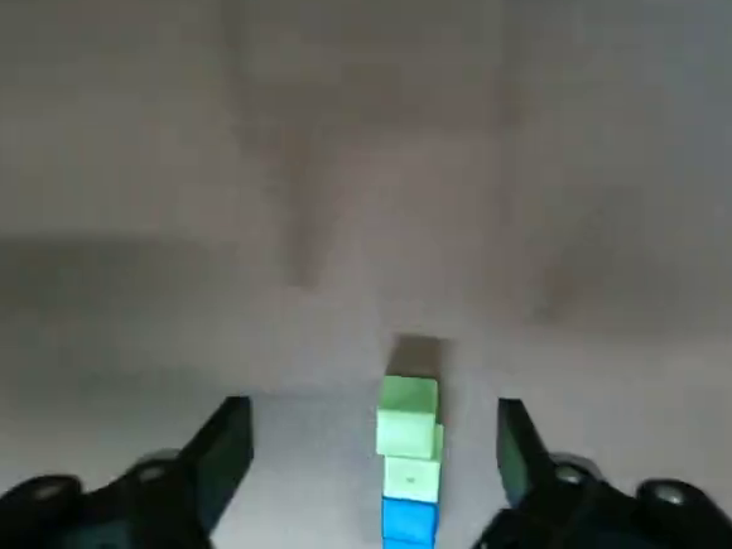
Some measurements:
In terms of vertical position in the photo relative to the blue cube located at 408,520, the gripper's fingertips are further up.
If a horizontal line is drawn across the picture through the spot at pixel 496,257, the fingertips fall below it.
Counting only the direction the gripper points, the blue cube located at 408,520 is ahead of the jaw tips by 1.8 cm.
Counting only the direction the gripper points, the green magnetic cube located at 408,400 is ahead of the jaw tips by 1.1 cm.
